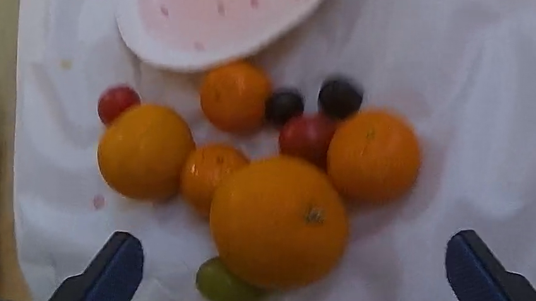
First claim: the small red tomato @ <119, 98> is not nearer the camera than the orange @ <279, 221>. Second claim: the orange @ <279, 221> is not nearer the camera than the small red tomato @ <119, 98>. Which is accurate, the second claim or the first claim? the first claim
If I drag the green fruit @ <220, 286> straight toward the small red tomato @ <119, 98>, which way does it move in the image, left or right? left
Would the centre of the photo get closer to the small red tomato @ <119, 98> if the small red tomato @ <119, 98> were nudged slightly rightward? yes
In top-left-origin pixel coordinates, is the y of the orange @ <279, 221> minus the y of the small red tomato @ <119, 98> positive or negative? positive
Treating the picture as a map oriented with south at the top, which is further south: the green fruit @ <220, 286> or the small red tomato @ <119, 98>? the small red tomato
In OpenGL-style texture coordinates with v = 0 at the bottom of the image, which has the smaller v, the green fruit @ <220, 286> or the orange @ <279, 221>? the green fruit
